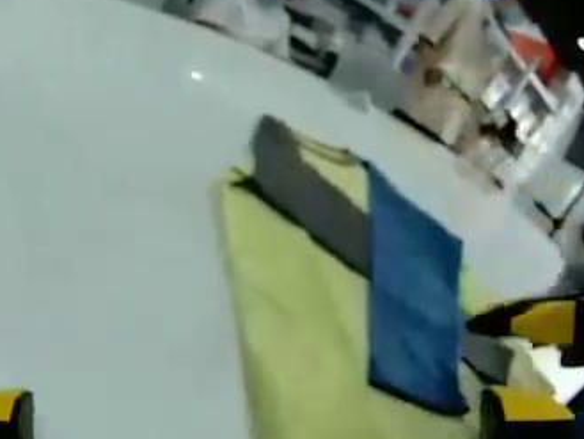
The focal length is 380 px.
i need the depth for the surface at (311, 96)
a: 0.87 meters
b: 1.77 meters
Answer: a
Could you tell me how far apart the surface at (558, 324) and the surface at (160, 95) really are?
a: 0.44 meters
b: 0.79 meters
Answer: a
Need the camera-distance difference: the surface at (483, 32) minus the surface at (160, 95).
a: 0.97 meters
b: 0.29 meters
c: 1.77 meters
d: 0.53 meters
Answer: a
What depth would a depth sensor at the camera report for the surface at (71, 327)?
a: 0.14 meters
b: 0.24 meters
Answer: a
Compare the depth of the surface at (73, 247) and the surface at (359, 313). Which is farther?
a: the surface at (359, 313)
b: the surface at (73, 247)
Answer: a
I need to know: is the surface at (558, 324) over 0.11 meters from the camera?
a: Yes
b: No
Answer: a
